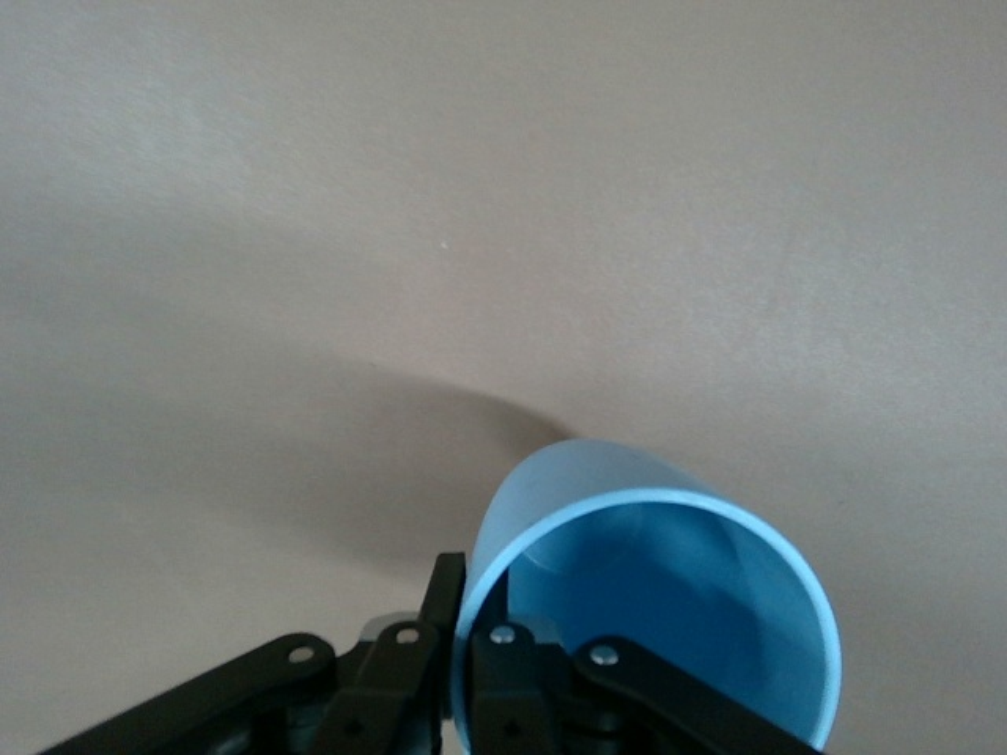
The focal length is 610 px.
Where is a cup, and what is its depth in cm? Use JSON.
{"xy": [614, 543], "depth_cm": 23.1}
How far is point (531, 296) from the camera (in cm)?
22.2
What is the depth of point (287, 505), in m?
0.230
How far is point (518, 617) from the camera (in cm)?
13.3
